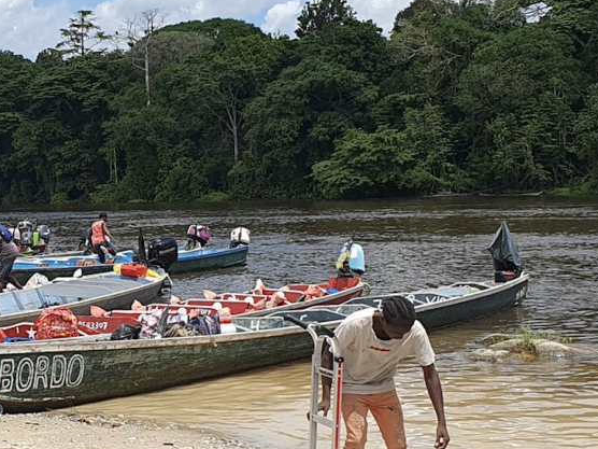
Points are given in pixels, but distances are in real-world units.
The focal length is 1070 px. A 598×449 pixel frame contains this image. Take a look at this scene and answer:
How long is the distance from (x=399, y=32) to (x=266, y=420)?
2479 inches

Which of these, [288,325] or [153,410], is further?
[288,325]

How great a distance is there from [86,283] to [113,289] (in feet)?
1.62

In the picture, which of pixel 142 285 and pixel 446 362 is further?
pixel 142 285

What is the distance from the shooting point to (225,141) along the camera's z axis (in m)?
79.9

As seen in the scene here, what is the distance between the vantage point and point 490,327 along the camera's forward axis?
18809mm

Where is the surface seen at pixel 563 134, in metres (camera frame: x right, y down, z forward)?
(15.11, -5.14, 62.08)

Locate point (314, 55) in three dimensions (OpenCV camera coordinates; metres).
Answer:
(1.05, -11.46, 73.75)

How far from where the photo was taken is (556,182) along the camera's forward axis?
63263 millimetres

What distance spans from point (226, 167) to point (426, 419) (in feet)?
221

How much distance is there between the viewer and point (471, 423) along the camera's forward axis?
37.3ft

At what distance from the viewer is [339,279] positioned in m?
19.6

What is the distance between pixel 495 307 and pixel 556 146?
4429cm

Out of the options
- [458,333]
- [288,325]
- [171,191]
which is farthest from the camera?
[171,191]

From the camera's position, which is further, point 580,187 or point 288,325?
point 580,187

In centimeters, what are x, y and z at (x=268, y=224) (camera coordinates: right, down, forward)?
(-143, 1, 4992)

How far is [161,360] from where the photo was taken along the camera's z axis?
1302cm

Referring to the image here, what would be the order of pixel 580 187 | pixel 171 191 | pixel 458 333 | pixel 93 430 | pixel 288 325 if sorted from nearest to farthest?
pixel 93 430, pixel 288 325, pixel 458 333, pixel 580 187, pixel 171 191

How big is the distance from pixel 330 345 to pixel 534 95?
195 feet

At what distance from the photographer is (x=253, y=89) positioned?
77716 millimetres

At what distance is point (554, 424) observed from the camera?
37.0 ft

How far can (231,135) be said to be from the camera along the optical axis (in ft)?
260

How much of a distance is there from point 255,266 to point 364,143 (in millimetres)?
35164
